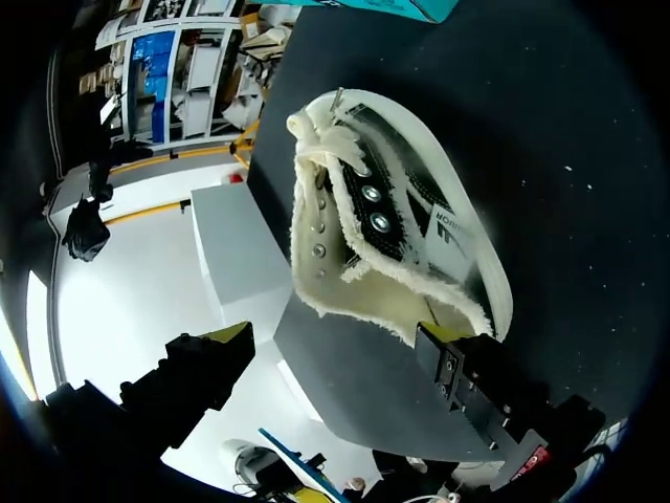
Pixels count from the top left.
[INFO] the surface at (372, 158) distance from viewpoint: 123 millimeters.
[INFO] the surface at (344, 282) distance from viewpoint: 149 millimeters.
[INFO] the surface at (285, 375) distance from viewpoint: 1295 millimeters.
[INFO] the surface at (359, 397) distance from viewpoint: 323 millimeters.
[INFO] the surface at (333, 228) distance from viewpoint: 162 millimeters.
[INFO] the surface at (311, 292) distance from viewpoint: 144 millimeters.
